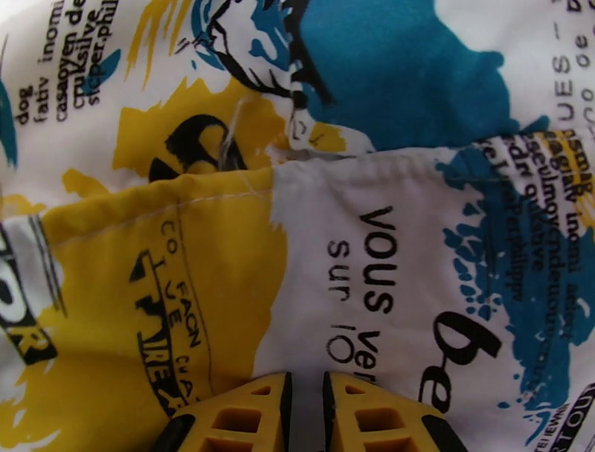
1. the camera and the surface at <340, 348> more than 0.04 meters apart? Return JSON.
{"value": true}
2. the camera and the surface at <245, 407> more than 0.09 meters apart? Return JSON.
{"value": false}
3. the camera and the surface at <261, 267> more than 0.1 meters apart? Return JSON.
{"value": false}
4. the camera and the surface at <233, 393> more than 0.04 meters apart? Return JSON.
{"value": true}
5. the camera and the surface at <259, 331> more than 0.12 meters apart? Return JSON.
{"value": false}
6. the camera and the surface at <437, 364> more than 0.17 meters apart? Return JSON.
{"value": false}
